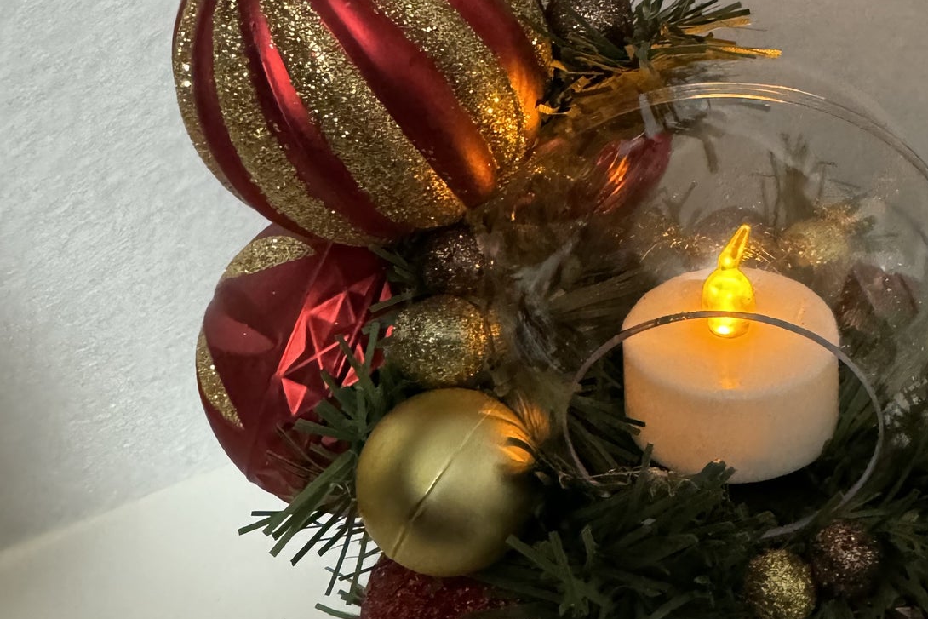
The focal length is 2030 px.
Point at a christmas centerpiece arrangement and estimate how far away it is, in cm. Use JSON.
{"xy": [645, 445], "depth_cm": 35.6}
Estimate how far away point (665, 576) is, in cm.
34.3
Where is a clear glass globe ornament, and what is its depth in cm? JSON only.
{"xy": [715, 185], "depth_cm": 36.0}
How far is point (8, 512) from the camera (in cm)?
47.2
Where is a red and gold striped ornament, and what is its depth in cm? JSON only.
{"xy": [360, 58], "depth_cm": 32.7}
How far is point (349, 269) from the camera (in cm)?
36.0
